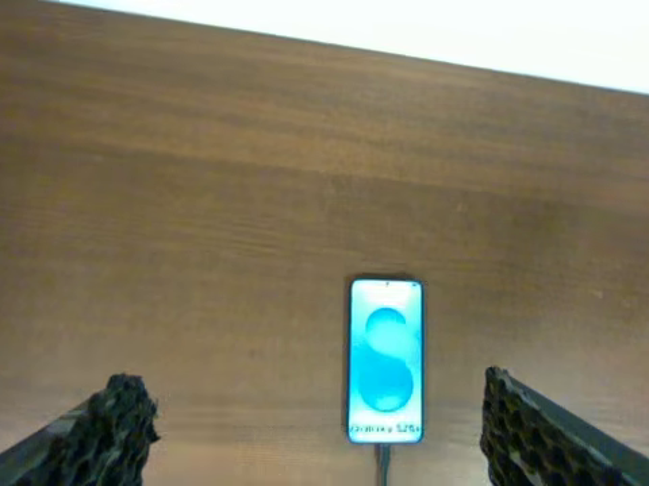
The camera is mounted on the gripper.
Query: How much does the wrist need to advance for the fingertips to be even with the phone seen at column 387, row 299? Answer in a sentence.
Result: The forward offset of the phone seen at column 387, row 299 from the gripper's fingertips along the tool axis is 0.305 meters.
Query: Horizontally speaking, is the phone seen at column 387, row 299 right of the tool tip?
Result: Yes
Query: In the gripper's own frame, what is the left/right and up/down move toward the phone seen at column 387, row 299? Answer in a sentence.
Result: It's 0.068 meters to the right and 0.174 meters down in the gripper's frame.
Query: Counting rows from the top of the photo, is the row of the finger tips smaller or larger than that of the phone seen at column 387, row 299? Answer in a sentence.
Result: The row number is larger for the finger tips.
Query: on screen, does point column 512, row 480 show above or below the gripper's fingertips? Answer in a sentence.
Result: Point column 512, row 480 appears below the gripper's fingertips in the image.
